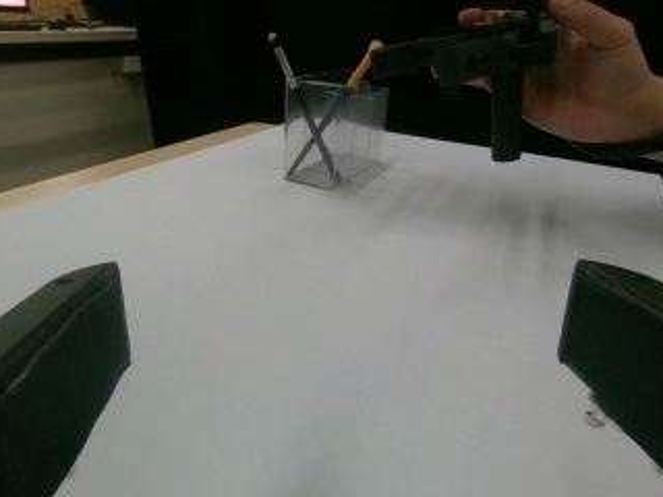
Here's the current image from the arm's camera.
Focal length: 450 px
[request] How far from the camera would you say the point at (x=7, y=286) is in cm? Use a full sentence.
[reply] The point at (x=7, y=286) appears at a camera distance of 26.4cm.
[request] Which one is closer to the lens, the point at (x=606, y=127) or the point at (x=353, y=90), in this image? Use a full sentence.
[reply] Looking at the point at (x=606, y=127) and the point at (x=353, y=90), what sits nearer the lens is the point at (x=606, y=127).
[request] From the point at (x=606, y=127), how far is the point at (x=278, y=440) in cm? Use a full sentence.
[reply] The 3D distance between the point at (x=606, y=127) and the point at (x=278, y=440) comes to 34.1cm.
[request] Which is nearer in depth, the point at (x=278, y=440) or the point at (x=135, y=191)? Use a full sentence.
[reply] Looking at the point at (x=278, y=440) and the point at (x=135, y=191), what sits nearer the lens is the point at (x=278, y=440).
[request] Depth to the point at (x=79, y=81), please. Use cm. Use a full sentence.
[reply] The camera is separated from the point at (x=79, y=81) by 154.6cm.
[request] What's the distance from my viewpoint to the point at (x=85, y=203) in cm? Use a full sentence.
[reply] The z-distance from the camera to the point at (x=85, y=203) is 38.1cm.
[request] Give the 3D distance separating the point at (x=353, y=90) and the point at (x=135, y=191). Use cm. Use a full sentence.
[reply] The distance from the point at (x=353, y=90) to the point at (x=135, y=191) is 22.9cm.
